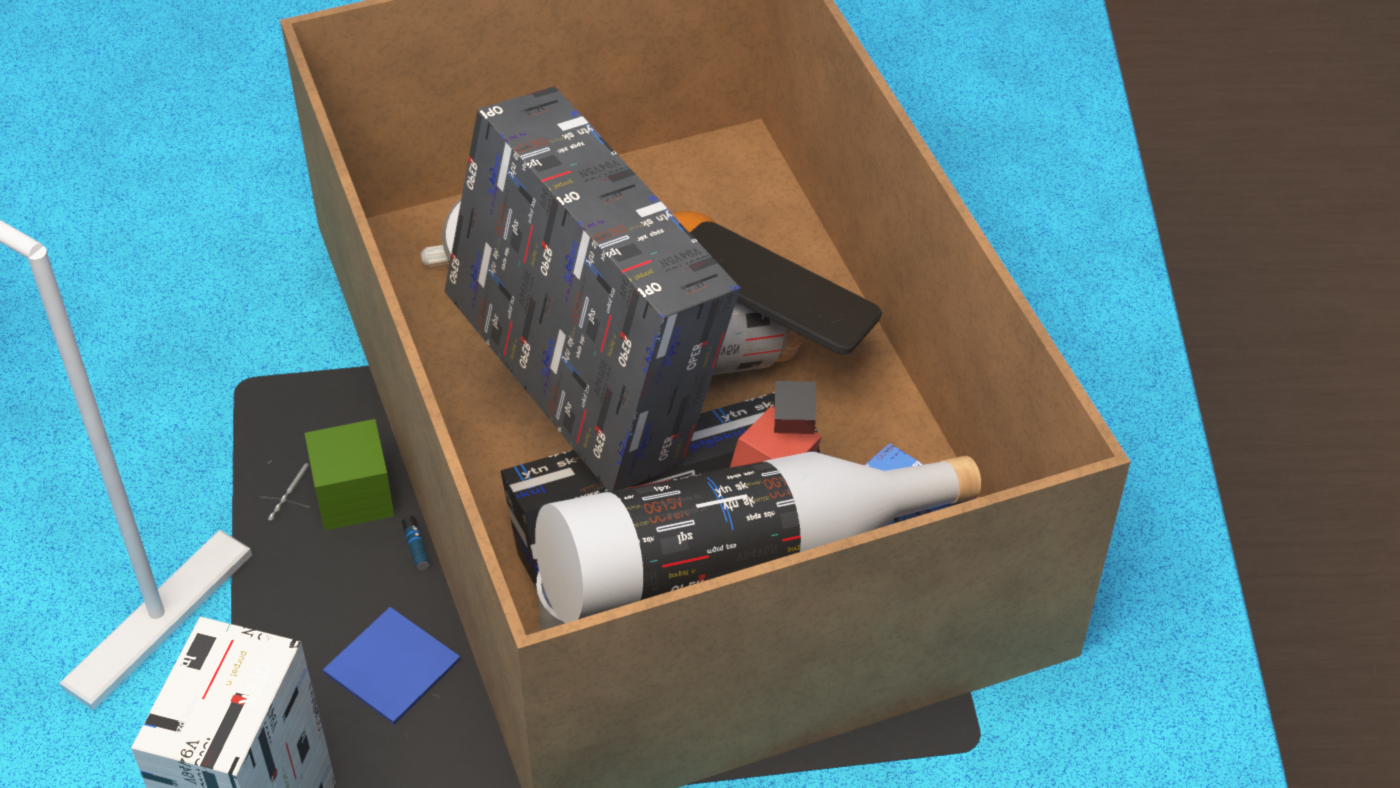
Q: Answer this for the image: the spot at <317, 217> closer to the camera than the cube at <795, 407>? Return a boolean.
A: False
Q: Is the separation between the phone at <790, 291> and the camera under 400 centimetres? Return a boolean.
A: True
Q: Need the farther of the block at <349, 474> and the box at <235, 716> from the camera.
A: The block.
